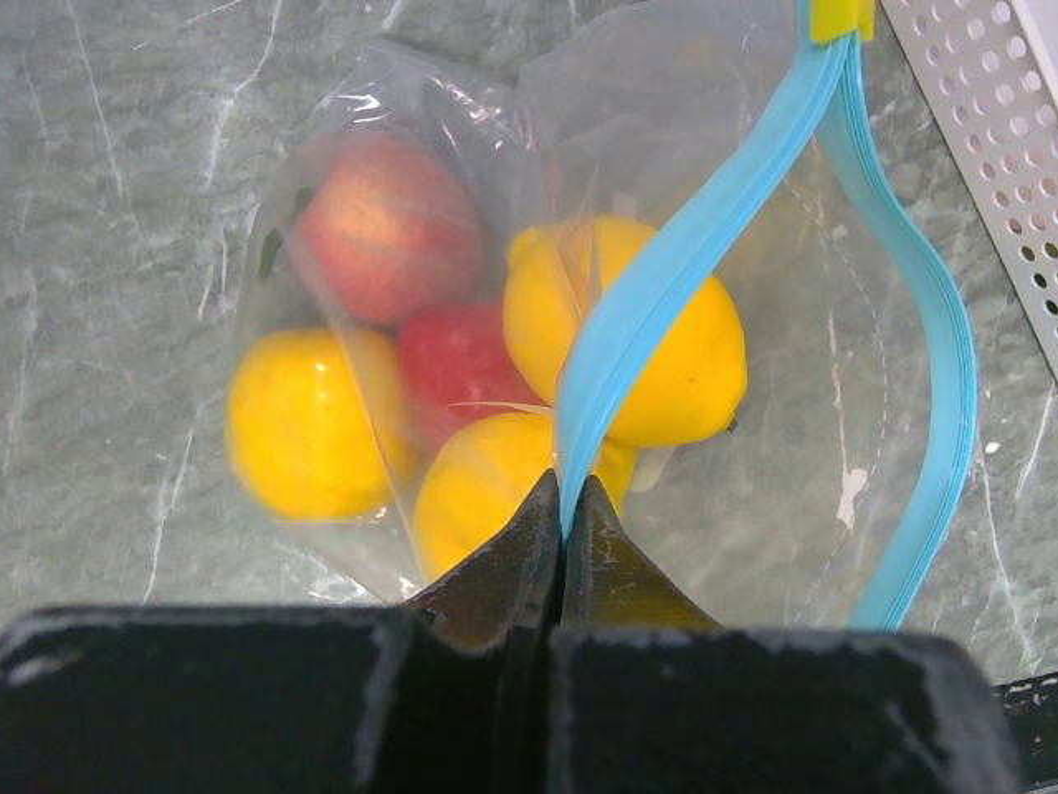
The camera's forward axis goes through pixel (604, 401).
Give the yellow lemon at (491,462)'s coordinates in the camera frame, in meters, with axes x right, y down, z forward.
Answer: (-0.034, 0.018, 0.212)
